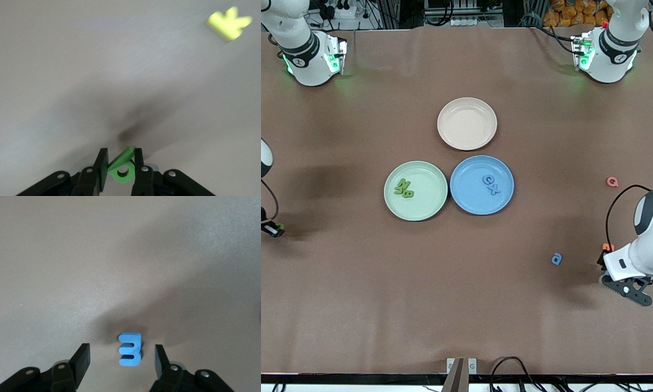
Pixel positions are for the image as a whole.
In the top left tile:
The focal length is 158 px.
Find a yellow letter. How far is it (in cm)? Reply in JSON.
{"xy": [229, 24], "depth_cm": 15.0}
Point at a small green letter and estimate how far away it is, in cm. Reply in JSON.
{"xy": [122, 169], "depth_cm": 16.9}
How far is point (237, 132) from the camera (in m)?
0.168
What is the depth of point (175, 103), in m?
0.167
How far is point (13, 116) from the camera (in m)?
0.173
